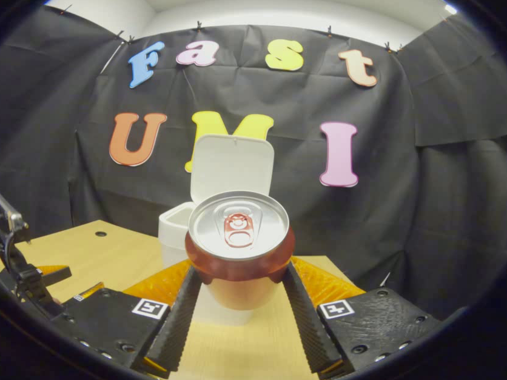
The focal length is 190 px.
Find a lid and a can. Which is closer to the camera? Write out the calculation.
Lid: at (231, 157), depth: about 45.0 cm
Can: at (239, 239), depth: about 9.5 cm
Compare the depths: 9.5 < 45.0
Closer: can
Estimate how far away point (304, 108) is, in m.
0.77
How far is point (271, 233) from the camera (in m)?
0.10
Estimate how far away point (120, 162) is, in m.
0.80
